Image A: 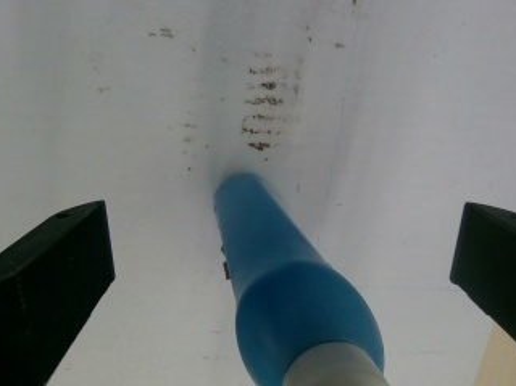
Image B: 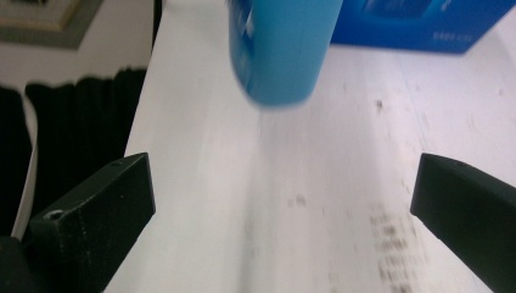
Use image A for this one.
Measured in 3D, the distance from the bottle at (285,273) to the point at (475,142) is 25.5 cm.
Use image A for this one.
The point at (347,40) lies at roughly 26.0 cm from the camera.
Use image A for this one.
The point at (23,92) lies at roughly 23.0 cm from the camera.
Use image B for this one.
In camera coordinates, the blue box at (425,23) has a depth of 29.2 cm.
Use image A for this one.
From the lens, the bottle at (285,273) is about 12.8 cm away.
